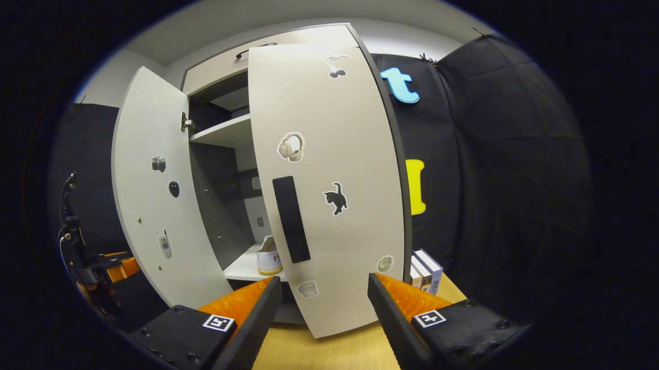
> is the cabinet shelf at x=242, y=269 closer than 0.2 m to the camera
No.
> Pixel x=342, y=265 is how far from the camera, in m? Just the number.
0.336
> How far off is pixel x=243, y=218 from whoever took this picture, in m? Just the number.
0.638
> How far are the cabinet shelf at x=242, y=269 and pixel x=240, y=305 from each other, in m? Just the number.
0.460
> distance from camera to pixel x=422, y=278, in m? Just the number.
0.445
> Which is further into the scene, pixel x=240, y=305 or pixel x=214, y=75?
pixel x=214, y=75
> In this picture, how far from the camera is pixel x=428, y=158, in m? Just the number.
0.881
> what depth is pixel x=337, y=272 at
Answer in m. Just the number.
0.334
